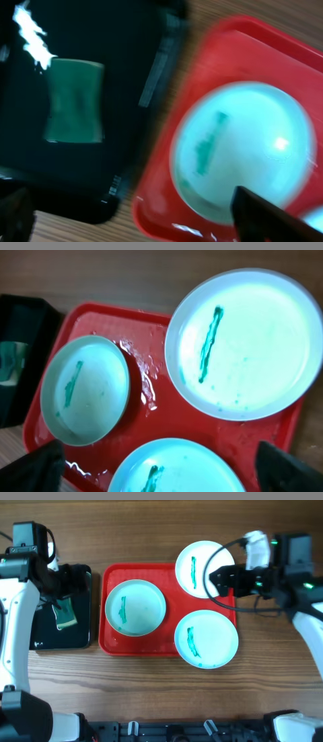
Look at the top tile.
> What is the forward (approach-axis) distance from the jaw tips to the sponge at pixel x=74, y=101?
Approximately 17.0 centimeters.
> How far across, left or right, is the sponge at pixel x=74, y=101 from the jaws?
Left: 6.9 centimeters.
